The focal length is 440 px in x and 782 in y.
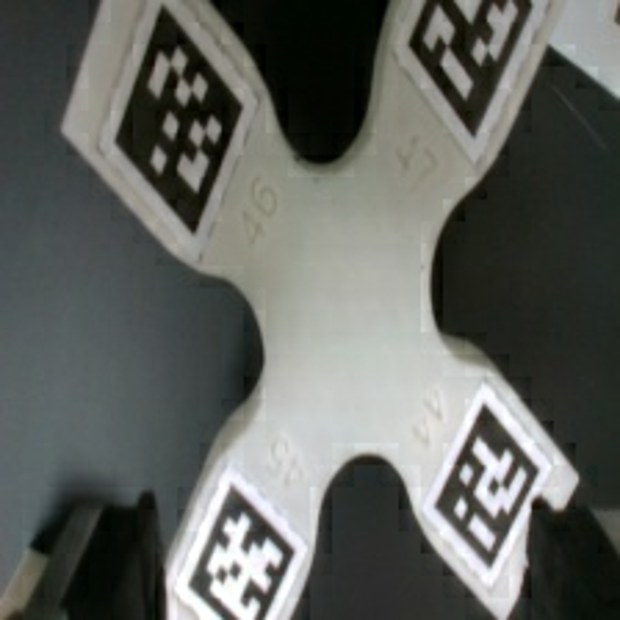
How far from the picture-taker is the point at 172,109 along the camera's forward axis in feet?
0.316

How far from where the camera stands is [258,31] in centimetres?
12.9

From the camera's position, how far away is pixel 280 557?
0.112 m

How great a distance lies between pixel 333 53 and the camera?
132mm

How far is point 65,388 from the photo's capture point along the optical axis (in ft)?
0.468

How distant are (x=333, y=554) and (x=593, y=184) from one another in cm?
11.3

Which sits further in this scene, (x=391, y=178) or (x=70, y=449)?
(x=70, y=449)

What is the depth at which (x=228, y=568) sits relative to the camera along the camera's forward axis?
0.111 meters

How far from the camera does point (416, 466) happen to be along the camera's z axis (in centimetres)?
11.0

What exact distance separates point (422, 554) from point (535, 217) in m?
0.078

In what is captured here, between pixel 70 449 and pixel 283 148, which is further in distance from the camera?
pixel 70 449

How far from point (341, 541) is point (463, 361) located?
0.072m

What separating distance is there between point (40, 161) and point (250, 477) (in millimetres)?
85

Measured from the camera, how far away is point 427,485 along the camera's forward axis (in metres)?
0.111

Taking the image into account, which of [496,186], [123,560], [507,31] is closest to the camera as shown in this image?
[123,560]

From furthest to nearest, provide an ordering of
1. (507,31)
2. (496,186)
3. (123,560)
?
(496,186) > (507,31) > (123,560)

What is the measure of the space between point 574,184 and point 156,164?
12.8cm

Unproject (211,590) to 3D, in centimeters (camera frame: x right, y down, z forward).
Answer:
(-2.6, 4.1, 11.2)

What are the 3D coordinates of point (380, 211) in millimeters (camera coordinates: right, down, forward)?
(15, -12, 99)

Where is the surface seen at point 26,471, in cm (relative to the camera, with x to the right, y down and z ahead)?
(-9.6, 3.1, 14.6)

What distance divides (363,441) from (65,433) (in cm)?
10.2

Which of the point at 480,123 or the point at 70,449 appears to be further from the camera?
the point at 70,449

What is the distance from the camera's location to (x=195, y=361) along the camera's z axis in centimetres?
14.4
